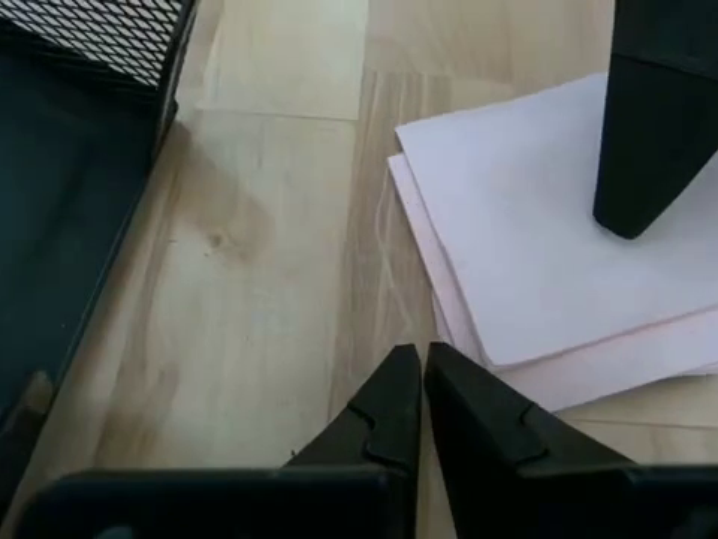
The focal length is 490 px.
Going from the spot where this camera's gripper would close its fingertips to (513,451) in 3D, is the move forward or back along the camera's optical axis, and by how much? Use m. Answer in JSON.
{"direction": "back", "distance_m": 0.049}

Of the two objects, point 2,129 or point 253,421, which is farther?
point 2,129

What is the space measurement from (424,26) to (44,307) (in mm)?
125

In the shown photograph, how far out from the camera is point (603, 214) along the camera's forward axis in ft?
0.36

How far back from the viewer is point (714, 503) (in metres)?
0.04

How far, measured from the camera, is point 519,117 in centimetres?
12.6

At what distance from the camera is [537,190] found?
11.6cm

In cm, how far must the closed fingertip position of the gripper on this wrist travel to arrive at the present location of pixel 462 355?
1.5

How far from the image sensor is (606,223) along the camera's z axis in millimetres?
110

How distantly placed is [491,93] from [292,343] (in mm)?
88

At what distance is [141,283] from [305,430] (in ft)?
0.16

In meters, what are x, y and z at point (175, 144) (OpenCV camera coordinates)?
(-0.046, -0.031, 0.123)

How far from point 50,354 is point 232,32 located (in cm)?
9.9

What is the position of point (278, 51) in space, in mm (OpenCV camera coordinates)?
(-22, -61, 136)

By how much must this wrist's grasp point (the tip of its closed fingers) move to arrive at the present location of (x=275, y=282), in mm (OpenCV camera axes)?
(-32, -17, 0)

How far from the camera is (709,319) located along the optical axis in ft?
0.34

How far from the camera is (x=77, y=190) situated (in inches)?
4.51

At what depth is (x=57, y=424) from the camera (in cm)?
9.7

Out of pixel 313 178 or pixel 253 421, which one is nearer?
pixel 253 421

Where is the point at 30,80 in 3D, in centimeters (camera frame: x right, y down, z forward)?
(-8.2, -4.7, 12.3)

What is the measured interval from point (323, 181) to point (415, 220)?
0.03 metres

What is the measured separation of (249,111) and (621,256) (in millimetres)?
99

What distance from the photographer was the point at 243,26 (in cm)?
14.3

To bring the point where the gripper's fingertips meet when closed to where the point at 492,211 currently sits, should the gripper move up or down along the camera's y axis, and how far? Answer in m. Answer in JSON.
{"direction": "up", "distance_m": 0.034}
